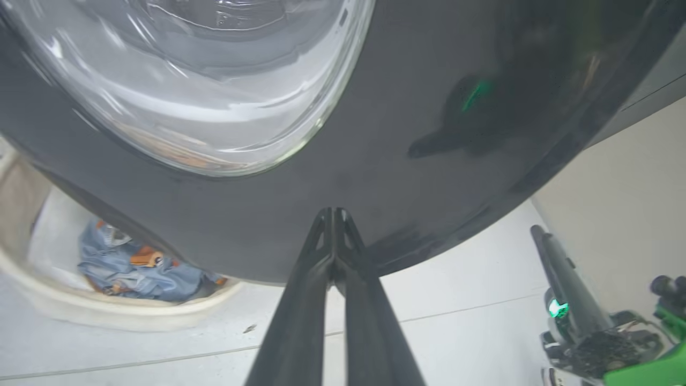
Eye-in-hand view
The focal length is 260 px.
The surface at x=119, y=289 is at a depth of 33cm.
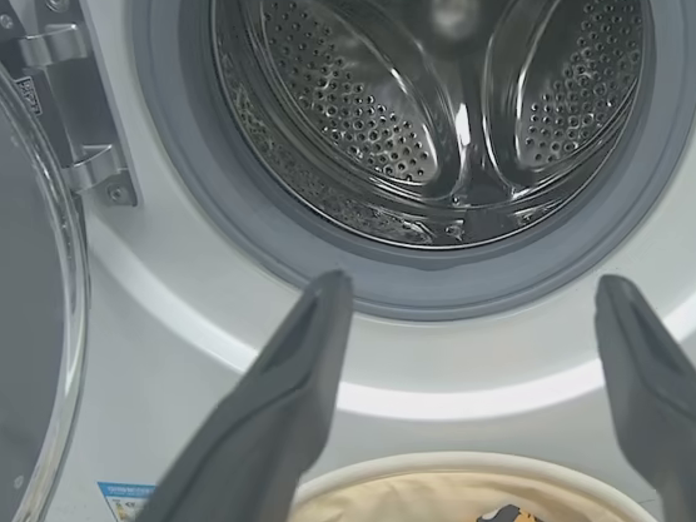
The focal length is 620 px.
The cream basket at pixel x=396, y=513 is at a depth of 50cm.
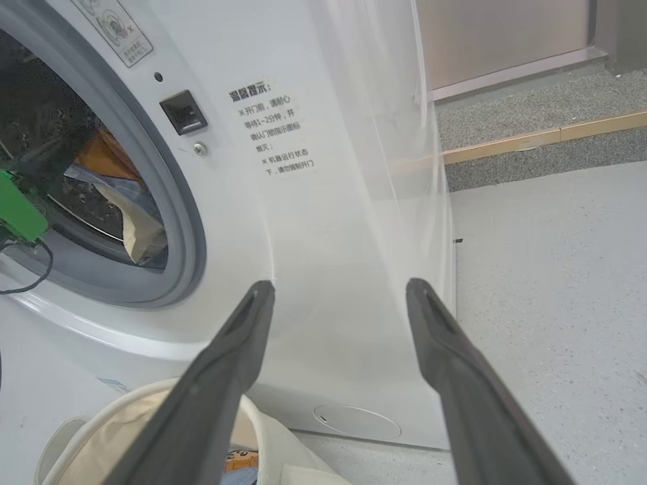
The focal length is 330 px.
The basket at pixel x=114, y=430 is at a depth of 45cm.
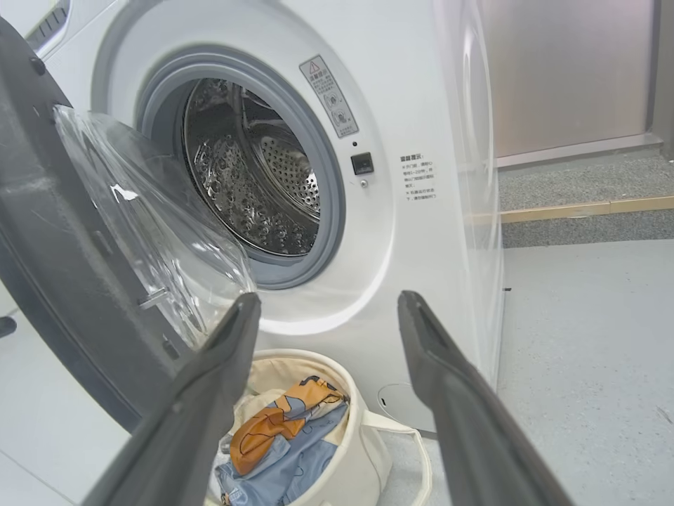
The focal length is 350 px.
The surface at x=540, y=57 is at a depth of 101cm.
